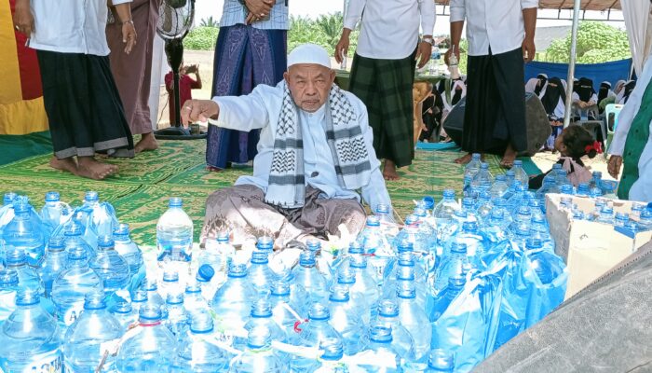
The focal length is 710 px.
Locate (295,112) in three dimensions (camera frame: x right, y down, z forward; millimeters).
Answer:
(-143, -351, 3371)

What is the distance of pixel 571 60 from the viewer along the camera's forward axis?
7.06m

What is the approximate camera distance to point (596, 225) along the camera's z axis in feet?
7.63

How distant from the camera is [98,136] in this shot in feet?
16.3

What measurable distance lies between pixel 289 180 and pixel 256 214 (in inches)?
8.7

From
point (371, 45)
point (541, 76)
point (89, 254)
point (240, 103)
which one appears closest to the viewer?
point (89, 254)

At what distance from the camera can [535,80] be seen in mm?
9422

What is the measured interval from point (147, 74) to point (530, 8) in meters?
3.31

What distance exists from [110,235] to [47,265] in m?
0.30

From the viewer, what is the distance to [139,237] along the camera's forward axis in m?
3.59

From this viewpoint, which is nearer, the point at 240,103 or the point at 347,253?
the point at 347,253

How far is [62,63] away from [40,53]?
0.50ft

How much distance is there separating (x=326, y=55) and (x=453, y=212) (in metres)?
0.96

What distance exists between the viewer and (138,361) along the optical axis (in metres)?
1.65

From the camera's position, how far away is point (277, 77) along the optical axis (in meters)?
5.13

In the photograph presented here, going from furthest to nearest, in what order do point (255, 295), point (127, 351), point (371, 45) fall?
point (371, 45)
point (255, 295)
point (127, 351)

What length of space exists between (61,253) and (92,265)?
5.3 inches

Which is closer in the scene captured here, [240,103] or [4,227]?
[4,227]

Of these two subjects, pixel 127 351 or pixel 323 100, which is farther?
pixel 323 100

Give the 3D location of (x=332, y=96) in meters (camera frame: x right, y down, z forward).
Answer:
(0.03, -0.44, 3.46)

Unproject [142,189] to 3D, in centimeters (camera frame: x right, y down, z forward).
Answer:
(-123, 2, 474)

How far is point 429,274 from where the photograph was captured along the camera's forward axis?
246 centimetres

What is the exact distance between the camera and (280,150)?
3.36 metres
